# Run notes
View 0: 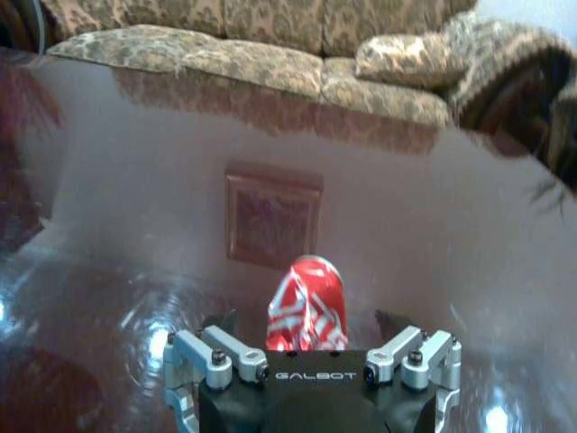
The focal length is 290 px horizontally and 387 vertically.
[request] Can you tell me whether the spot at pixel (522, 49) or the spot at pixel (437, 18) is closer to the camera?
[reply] spot at pixel (522, 49)
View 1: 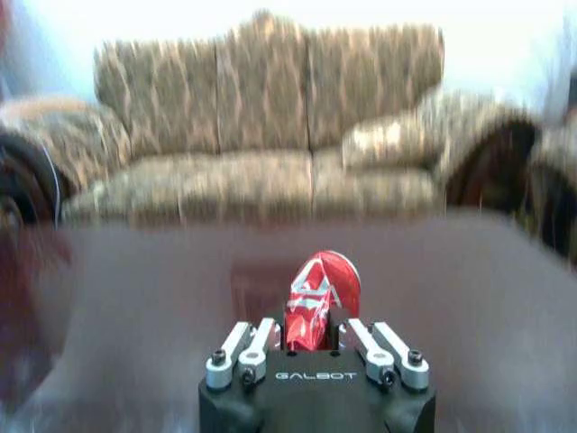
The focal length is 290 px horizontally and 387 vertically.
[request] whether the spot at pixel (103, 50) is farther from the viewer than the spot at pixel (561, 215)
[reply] yes
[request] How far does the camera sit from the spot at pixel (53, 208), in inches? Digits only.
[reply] 51.0
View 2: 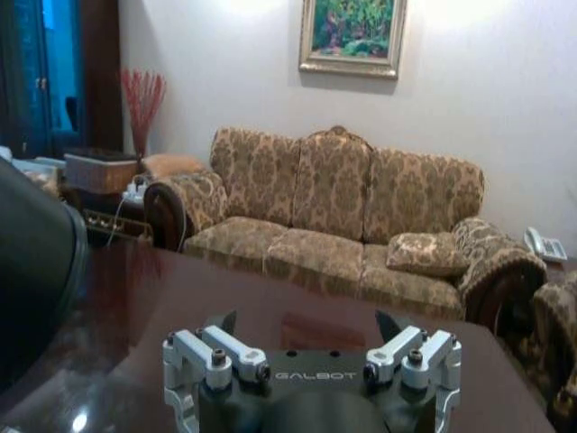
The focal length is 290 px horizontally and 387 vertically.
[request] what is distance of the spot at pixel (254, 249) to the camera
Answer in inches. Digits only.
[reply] 69.8
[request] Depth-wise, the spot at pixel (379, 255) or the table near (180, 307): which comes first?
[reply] table near (180, 307)
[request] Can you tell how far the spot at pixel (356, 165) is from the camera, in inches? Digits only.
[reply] 85.7
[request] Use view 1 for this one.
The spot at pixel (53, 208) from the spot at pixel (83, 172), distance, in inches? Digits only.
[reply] 6.9
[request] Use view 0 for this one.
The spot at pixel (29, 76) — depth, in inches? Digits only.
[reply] 27.3
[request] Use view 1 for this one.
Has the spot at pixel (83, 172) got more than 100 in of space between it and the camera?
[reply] no
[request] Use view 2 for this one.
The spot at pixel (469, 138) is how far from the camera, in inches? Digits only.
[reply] 87.6
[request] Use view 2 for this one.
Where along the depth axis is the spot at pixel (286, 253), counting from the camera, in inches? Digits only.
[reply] 67.6
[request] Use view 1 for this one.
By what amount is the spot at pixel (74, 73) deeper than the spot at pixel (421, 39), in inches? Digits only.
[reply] 17.4
